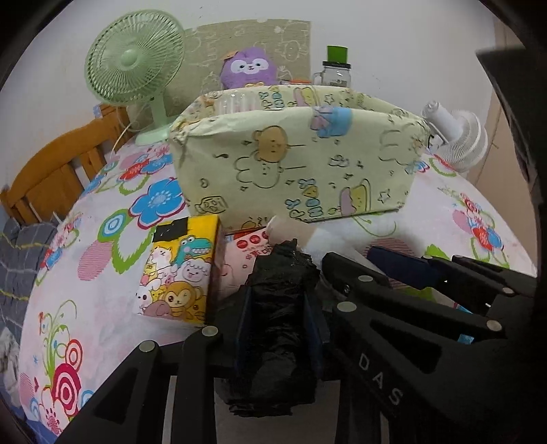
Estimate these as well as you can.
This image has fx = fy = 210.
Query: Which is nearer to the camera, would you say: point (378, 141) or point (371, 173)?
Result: Point (378, 141)
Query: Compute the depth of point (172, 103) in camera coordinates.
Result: 462 mm
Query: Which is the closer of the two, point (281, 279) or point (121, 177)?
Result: Point (281, 279)
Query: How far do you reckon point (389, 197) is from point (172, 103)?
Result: 609 mm
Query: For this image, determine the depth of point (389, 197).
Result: 169 mm
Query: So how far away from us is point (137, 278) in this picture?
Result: 148 mm
